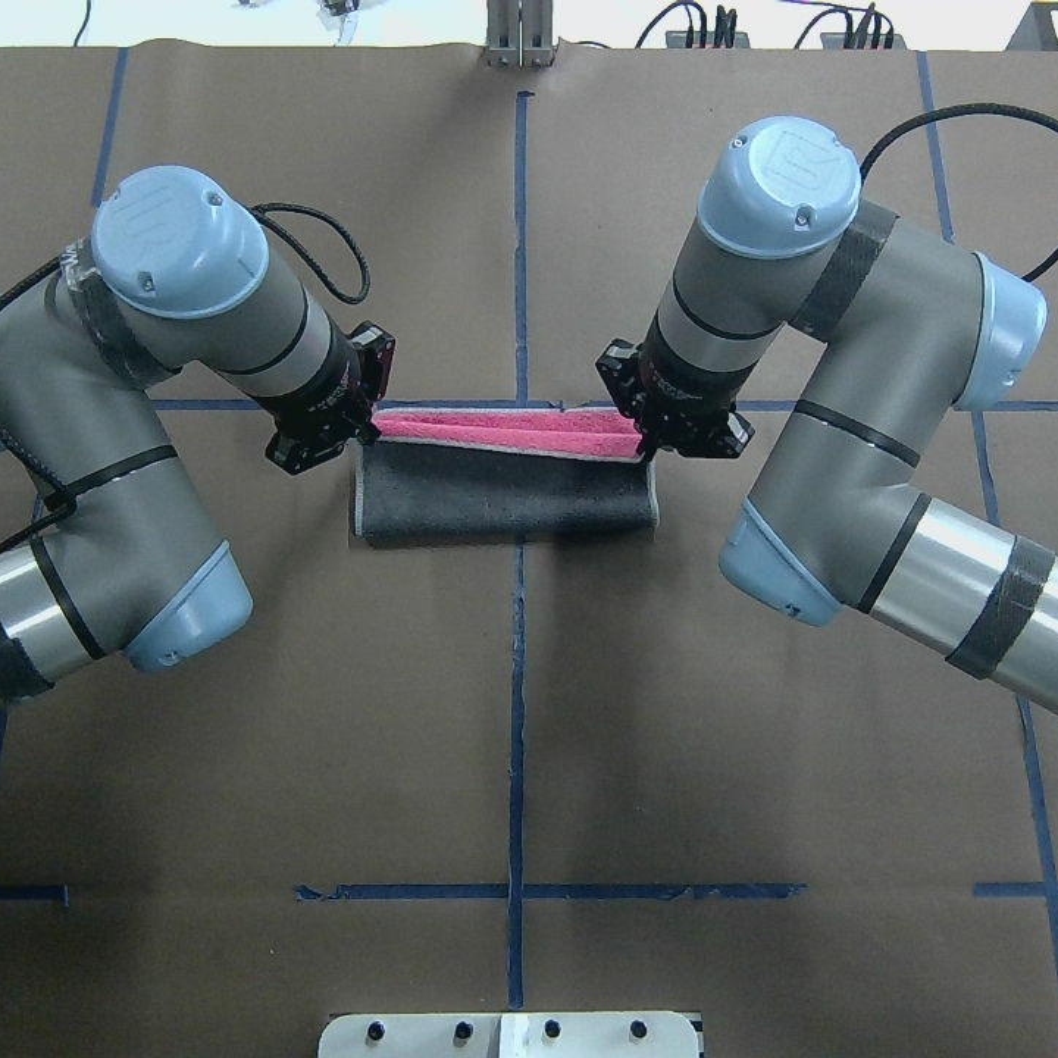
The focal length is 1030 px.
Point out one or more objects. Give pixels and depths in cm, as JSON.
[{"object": "aluminium frame post", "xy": [519, 33], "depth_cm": 98.9}]
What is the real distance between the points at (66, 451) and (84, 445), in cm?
0.9
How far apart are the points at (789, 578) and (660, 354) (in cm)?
18.7
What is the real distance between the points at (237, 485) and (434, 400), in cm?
18.2
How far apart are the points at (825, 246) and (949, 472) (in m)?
0.41
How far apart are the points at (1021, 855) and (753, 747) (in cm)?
21.1
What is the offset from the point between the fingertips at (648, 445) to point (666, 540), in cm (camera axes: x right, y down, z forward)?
1.6, 7.7, 1.5
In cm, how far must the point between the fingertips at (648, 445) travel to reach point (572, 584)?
12.9
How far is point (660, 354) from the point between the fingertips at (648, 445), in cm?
17.4
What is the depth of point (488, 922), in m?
0.75
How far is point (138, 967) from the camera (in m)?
0.73
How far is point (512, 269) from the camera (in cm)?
94.5
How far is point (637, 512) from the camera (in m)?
0.85
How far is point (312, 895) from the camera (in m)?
0.76
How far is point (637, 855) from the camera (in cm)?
76.3
